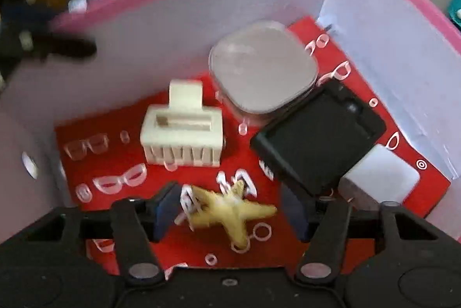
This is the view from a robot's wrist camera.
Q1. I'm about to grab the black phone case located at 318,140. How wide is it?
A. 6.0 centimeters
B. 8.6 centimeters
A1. A. 6.0 centimeters

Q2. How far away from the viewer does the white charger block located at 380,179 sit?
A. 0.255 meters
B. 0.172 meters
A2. B. 0.172 meters

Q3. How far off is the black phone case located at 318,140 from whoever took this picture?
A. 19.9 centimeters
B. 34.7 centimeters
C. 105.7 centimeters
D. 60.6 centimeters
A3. A. 19.9 centimeters

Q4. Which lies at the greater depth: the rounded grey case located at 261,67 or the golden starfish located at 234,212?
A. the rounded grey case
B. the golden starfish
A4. A. the rounded grey case

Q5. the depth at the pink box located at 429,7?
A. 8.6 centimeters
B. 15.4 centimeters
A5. B. 15.4 centimeters

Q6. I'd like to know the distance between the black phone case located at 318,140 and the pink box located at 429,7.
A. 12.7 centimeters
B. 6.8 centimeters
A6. A. 12.7 centimeters

